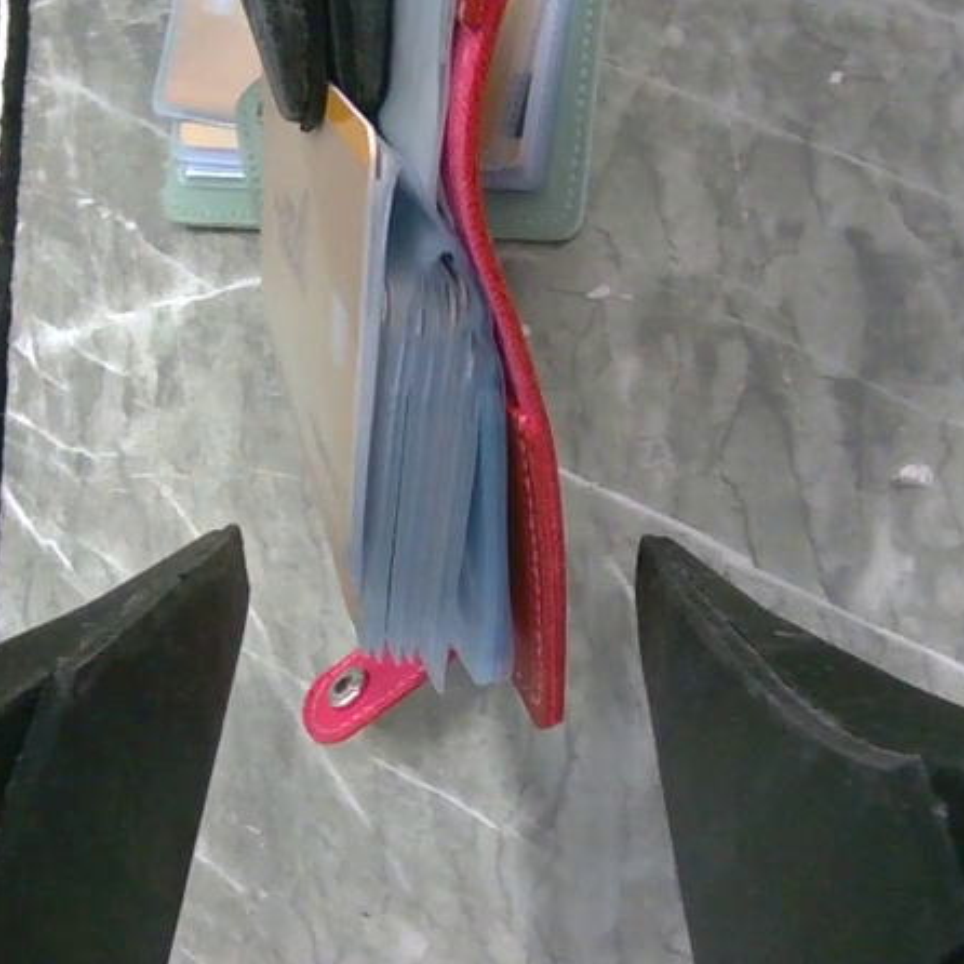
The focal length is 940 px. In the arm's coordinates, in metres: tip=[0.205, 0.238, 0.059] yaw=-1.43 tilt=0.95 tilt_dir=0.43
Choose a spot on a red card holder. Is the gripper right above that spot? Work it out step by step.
Red card holder: at (528, 491)
Spot straight below the gripper: (434, 560)
Error right in the picture ≈ 0.025 m
Error up in the picture ≈ 0.013 m
Picture right, in the arm's axes = (cos(yaw), sin(yaw)) = (cos(-1.43), sin(-1.43)) = (0.140, -0.990)
Picture up, in the arm's axes = (-sin(yaw), cos(yaw)) = (0.990, 0.140)
Move = error right × picture right + error up × picture up = 0.025 × (0.140, -0.990) + 0.013 × (0.990, 0.140) = (0.016, -0.023) m
New position = tip + move = (0.205, 0.238) + (0.016, -0.023) = (0.221, 0.215) m
Distance to move = √(0.016² + (-0.023)²) = 0.028 m
Lined up (within 0.02 m)? 0.028 ≥ 0.02, so no
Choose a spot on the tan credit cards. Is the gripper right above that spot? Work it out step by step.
Tan credit cards: at (312, 275)
Spot straight below the gripper: (434, 560)
Error right in the picture ≈ -0.004 m
Error up in the picture ≈ 0.041 m
Picture right, in the arm's axes = (cos(yaw), sin(yaw)) = (cos(-1.43), sin(-1.43)) = (0.140, -0.990)
Picture up, in the arm's axes = (-sin(yaw), cos(yaw)) = (0.990, 0.140)
Move = error right × picture right + error up × picture up = -0.004 × (0.140, -0.990) + 0.041 × (0.990, 0.140) = (0.040, 0.010) m
New position = tip + move = (0.205, 0.238) + (0.040, 0.010) = (0.245, 0.248) m
Distance to move = √(0.040² + 0.010²) = 0.041 m
Lined up (within 0.02 m)? 0.041 ≥ 0.02, so no
